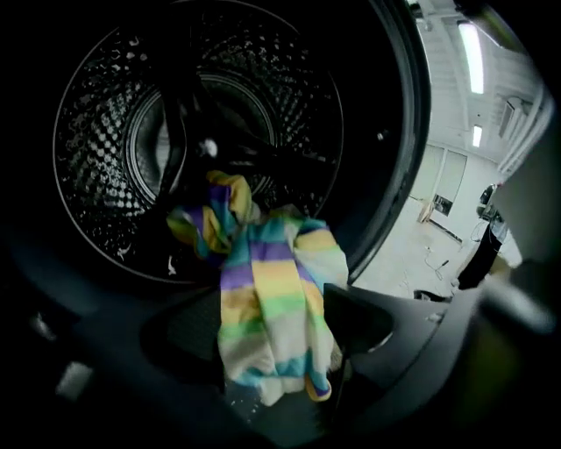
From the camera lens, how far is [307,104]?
25.6 cm

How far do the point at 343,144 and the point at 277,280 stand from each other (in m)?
0.197

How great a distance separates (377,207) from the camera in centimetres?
13.6

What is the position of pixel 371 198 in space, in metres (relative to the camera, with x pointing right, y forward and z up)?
(0.116, 0.141, 0.029)

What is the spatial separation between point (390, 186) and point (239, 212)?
0.186m

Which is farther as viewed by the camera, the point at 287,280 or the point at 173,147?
the point at 173,147

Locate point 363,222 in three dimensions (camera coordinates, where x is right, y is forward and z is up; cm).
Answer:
(11.0, 15.0, 0.0)

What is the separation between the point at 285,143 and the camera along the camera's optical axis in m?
0.414

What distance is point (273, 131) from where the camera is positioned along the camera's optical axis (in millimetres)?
422

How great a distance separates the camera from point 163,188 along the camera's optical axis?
34.5cm

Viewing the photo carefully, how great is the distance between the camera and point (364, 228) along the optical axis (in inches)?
5.86

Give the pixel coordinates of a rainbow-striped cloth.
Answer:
(268, 298)

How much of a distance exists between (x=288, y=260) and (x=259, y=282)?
0.035m

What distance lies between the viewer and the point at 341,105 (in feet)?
0.433

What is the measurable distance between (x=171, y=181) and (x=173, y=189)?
1.22 inches

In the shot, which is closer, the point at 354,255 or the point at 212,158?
the point at 354,255

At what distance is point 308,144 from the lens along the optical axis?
12.46 inches
